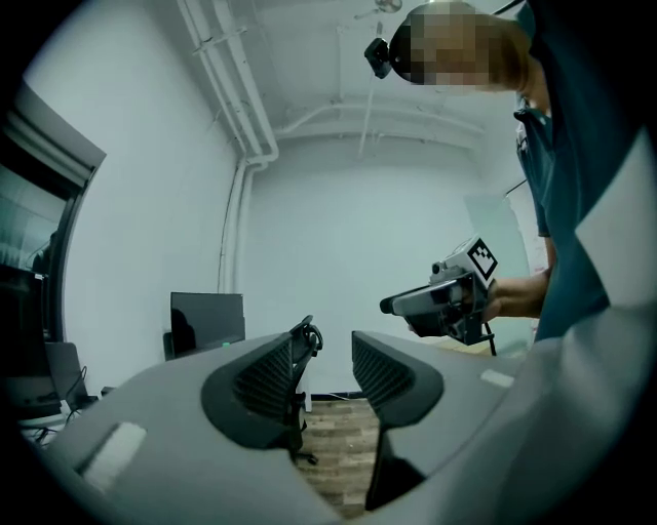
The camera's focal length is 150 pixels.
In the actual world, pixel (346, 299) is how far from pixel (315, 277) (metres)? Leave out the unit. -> 0.385
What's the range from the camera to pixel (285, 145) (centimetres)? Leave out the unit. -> 193.7
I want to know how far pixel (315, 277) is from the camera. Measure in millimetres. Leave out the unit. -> 1562
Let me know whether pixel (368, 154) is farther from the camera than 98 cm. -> yes
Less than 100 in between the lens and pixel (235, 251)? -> yes
